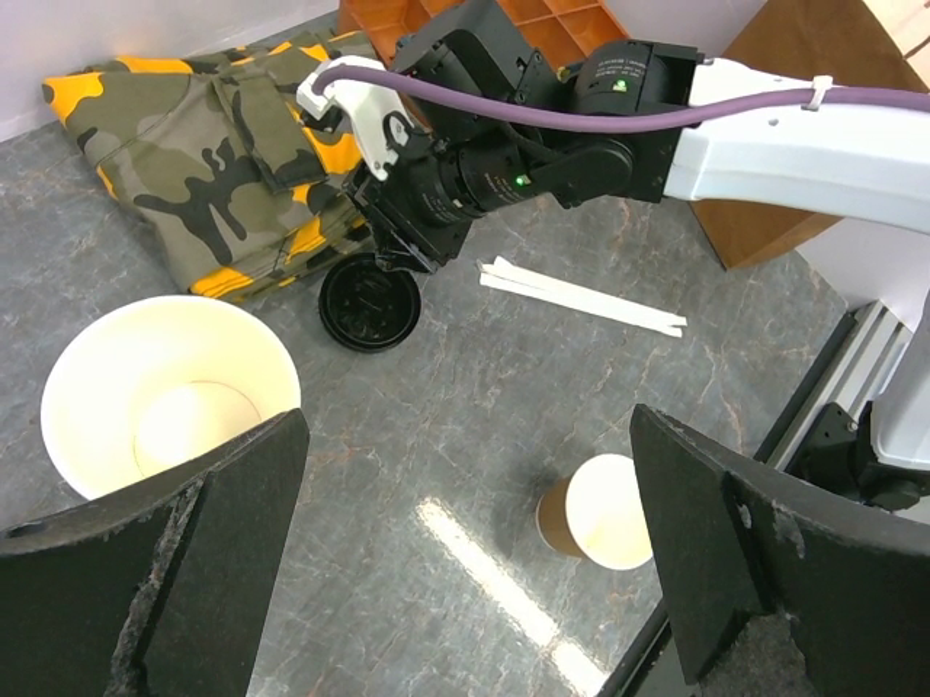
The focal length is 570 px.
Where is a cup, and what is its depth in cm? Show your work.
Location: (589, 516)
Edge pixels: (580, 468), (600, 565)
Size in the image = sqrt((600 - 580)^2 + (565 - 468)^2) = 99 px
Actual size: about 7.3 cm
Distance = focal length * actual size / size in the image = 570 * 7.3 / 99 = 42.0 cm
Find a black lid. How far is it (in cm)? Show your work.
Location: (369, 305)
Edge pixels: (324, 282), (413, 329)
Size in the image = sqrt((413 - 324)^2 + (329 - 282)^2) = 101 px
Actual size: about 9.0 cm
Distance = focal length * actual size / size in the image = 570 * 9.0 / 101 = 50.8 cm
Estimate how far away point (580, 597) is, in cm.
50.7
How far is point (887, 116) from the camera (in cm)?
27.6
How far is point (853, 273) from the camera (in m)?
0.768
